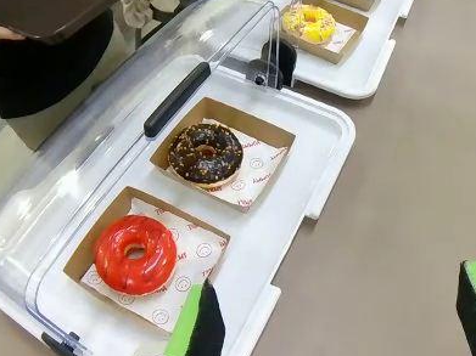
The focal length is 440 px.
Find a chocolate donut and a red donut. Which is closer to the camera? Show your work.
Chocolate donut: at (206, 152), depth: about 53.8 cm
Red donut: at (141, 275), depth: about 42.2 cm
Depths: 42.2 < 53.8
Closer: red donut
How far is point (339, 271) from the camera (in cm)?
49.9
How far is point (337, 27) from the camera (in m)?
0.789
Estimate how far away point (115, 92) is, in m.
0.385
